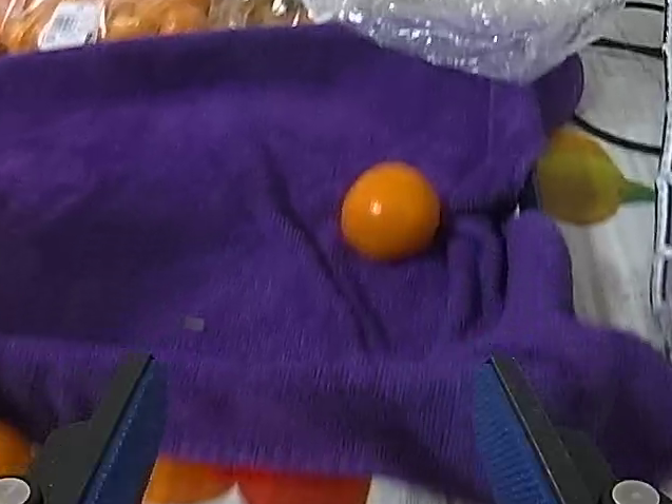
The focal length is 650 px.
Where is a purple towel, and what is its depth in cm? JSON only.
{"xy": [155, 191], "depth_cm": 28.4}
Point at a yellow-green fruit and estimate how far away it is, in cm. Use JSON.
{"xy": [582, 186], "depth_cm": 25.8}
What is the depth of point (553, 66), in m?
0.255
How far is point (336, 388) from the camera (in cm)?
15.7
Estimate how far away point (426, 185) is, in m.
0.223
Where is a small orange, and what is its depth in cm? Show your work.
Pixel: (389, 214)
Edges: (341, 211), (440, 211)
Size in pixels = 440 - 341 = 99 px
True size ~ 3.4 cm
Distance = focal length * true size / size in pixels = 650 * 3.4 / 99 = 22.3 cm
